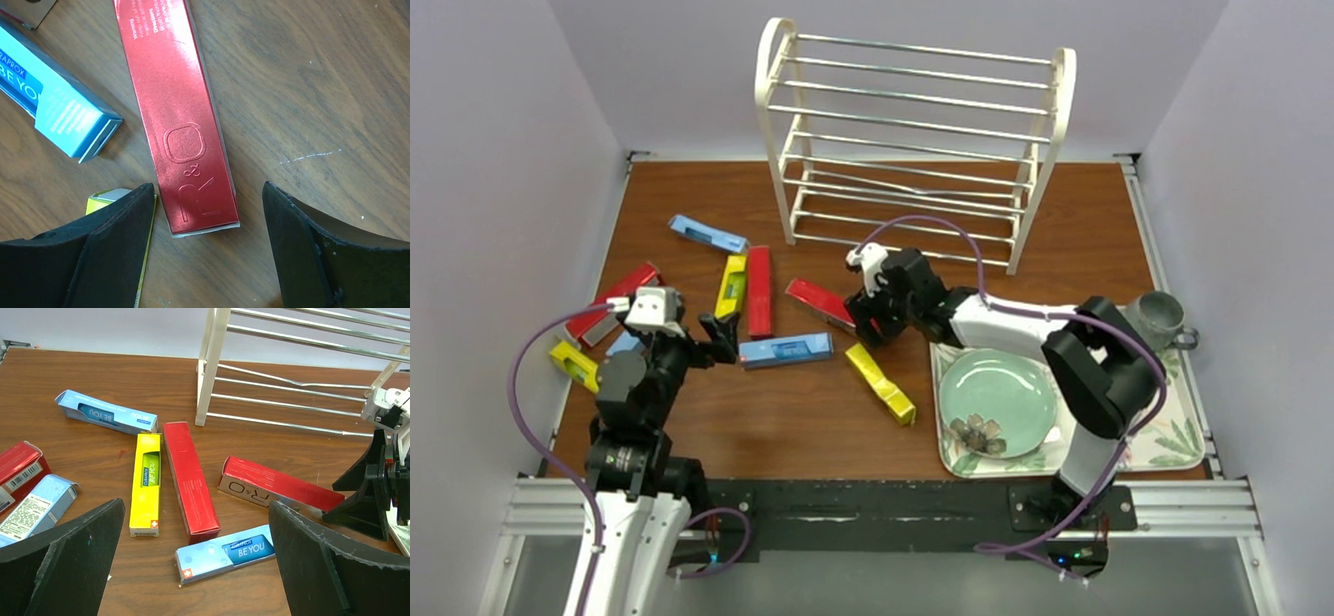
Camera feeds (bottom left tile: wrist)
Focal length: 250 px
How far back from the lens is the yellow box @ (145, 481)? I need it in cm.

It's about 35.4 centimetres away.

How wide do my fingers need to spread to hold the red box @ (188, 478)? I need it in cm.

I'd put it at 4.2 centimetres.

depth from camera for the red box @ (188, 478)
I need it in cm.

Roughly 35.1 centimetres.

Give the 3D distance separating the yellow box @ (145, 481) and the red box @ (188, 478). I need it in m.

The distance is about 0.061 metres.

